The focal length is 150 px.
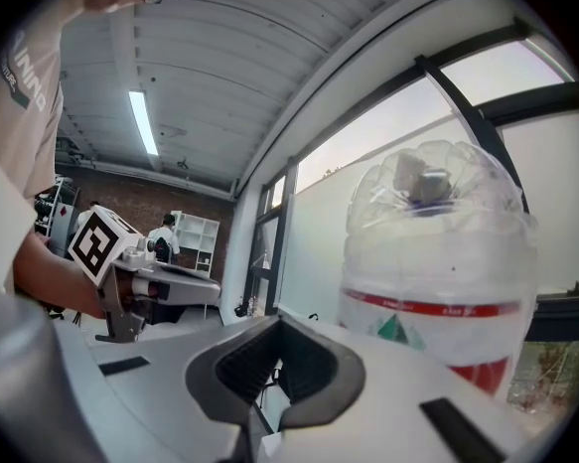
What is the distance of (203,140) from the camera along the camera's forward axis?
2.00 metres

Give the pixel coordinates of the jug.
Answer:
[440,274]

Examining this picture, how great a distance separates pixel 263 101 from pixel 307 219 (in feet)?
4.78

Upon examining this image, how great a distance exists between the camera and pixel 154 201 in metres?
2.56

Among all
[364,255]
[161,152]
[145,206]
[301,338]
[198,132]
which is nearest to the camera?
[301,338]

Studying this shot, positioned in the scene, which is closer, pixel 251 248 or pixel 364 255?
pixel 364 255

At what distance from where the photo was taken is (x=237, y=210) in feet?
10.04

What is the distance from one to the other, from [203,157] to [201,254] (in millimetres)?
1913

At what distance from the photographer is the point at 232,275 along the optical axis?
7.398ft

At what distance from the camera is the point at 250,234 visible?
2.50 meters

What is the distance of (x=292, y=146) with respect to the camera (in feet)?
5.70

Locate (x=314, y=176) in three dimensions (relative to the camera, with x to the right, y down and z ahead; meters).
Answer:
(0.261, -0.578, 1.522)

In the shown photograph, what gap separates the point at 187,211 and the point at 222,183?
1.05 meters

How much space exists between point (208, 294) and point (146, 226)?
3.69m

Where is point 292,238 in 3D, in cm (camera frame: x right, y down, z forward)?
(3.3, 8.0, 161.3)

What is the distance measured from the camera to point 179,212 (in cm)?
266.8

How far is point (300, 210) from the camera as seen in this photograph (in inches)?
63.19

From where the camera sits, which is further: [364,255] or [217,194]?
[217,194]
